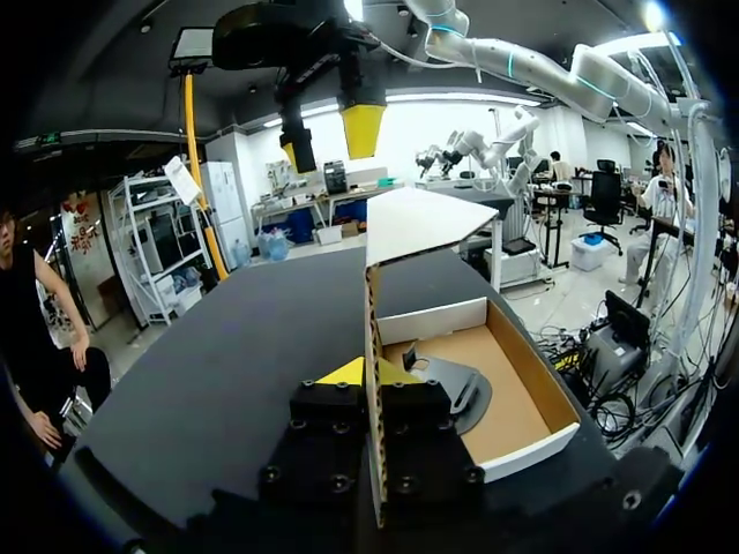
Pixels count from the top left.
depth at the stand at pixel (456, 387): 17.6 cm
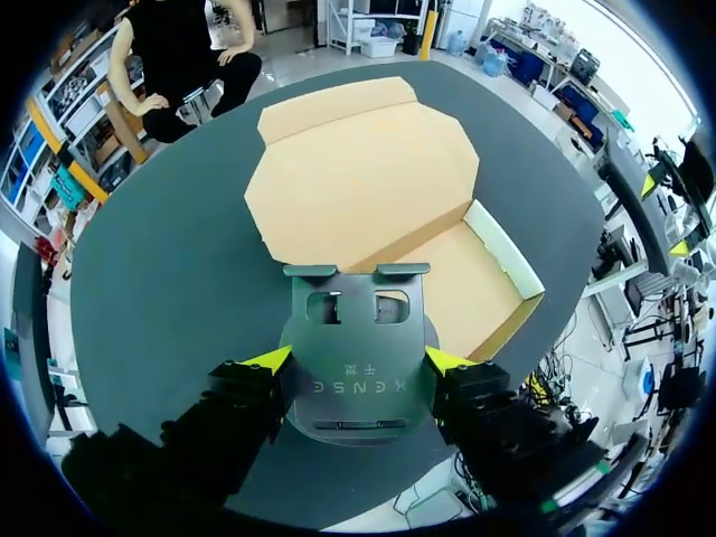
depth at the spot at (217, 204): 27.8 cm
